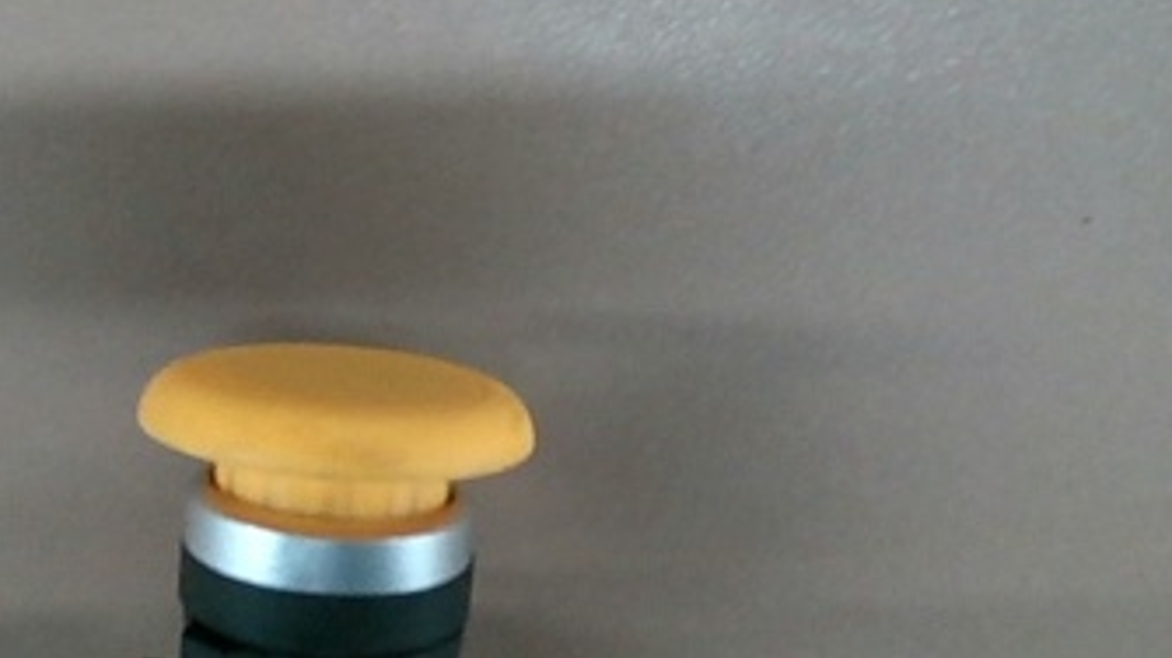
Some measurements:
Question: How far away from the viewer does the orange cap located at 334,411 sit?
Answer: That's 13.1 centimetres.

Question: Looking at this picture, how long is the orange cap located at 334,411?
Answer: It's 4.1 centimetres long.

